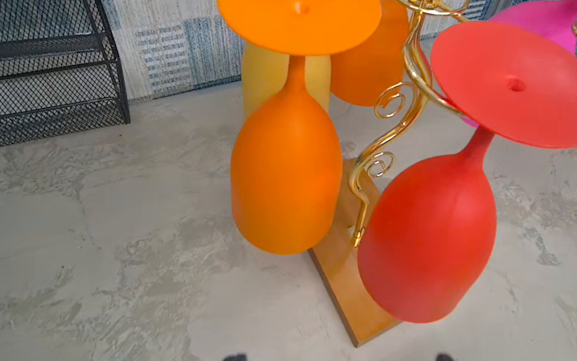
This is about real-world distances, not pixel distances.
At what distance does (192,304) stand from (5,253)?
0.217 metres

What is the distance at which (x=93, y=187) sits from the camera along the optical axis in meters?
0.529

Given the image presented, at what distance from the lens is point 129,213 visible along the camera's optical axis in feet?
1.663

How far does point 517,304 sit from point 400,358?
0.545ft

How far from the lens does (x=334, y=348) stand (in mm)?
411

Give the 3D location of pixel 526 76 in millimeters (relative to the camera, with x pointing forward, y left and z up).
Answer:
(149, -103, 42)

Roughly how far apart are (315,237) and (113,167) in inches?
14.63

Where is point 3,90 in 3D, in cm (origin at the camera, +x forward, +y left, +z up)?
(53.6, 35.8, 10.9)

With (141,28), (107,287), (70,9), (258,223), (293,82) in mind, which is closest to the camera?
(293,82)

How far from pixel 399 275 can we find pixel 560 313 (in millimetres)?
348

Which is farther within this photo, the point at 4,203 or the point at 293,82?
the point at 4,203

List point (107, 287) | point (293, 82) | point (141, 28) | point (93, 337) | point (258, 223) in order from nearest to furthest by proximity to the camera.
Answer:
point (293, 82) → point (258, 223) → point (93, 337) → point (107, 287) → point (141, 28)

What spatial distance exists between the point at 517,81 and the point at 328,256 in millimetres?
331

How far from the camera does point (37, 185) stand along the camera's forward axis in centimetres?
53.1

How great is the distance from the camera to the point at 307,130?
22.3 cm

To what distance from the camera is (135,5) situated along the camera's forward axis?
0.530m

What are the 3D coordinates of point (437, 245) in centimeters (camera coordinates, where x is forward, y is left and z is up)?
(20.3, -8.3, -3.4)

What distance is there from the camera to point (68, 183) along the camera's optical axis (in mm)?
533

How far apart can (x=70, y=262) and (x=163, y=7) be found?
0.326 meters

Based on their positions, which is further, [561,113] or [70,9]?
[70,9]

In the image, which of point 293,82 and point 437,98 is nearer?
point 437,98

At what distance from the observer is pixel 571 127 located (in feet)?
0.427

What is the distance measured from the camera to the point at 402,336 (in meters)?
0.417
